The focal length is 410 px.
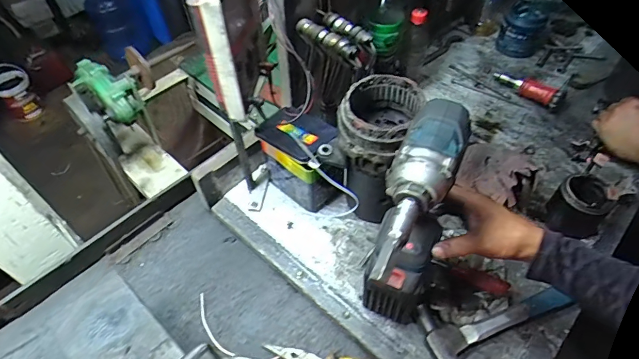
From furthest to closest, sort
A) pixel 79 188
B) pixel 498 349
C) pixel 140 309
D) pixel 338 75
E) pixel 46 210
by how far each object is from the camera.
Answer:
pixel 79 188 → pixel 46 210 → pixel 338 75 → pixel 498 349 → pixel 140 309

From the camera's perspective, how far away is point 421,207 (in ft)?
1.26

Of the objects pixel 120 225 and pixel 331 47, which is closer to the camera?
pixel 331 47

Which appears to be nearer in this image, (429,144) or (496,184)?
(429,144)

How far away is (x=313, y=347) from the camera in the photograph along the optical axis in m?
0.65

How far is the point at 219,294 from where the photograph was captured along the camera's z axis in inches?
27.83

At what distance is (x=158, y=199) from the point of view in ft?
2.53

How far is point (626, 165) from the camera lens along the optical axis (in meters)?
0.77

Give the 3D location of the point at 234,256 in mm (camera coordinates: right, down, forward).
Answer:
(-156, 141, 753)

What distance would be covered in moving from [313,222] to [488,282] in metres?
0.31

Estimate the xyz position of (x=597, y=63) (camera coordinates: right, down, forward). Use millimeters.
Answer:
(668, -279, 990)

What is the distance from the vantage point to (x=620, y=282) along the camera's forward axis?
446 millimetres

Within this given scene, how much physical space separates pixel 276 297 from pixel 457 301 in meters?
0.29

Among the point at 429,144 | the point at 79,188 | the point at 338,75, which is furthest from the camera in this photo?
the point at 79,188

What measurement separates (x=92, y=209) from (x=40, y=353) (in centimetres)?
152.0

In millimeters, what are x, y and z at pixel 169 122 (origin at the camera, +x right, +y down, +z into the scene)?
(-643, -244, 1765)

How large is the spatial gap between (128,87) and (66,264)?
369mm

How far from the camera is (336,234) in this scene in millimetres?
731

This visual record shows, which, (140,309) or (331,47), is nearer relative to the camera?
(140,309)

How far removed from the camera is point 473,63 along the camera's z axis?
1037mm

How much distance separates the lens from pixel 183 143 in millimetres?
1834

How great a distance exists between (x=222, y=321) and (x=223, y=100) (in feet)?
1.19

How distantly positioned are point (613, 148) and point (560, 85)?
0.765 ft
